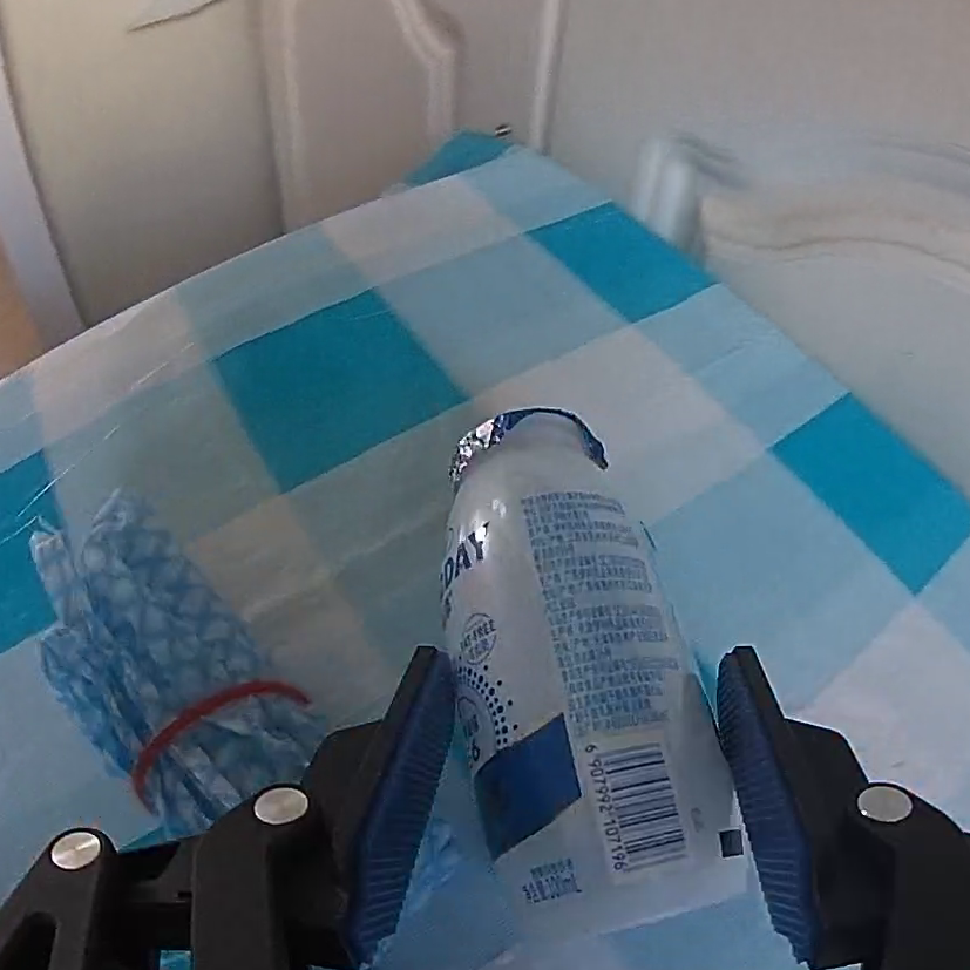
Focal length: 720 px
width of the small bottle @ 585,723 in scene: 4 centimetres
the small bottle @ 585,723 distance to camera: 10 centimetres
